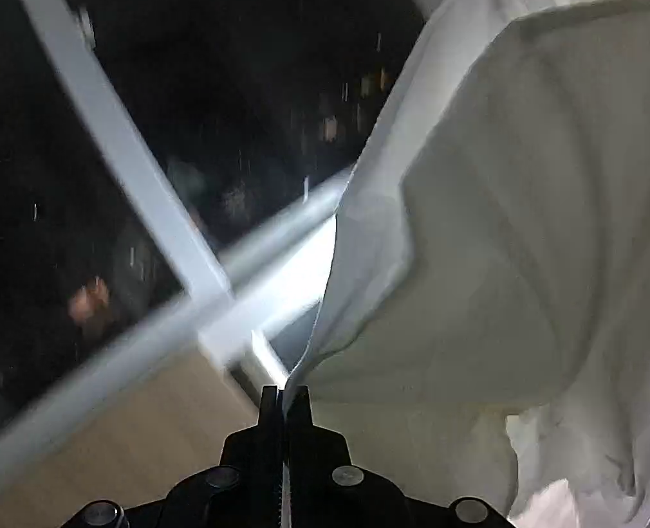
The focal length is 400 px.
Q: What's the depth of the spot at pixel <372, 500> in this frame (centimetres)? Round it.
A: Approximately 6 cm.
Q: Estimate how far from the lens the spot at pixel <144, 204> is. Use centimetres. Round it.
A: Approximately 51 cm.
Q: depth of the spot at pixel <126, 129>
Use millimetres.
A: Approximately 487 mm.
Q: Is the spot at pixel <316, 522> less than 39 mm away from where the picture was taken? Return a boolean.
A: False
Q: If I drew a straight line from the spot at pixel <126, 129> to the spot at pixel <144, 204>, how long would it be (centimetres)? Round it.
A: Approximately 11 cm.
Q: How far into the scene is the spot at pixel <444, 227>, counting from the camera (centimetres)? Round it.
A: Approximately 13 cm.
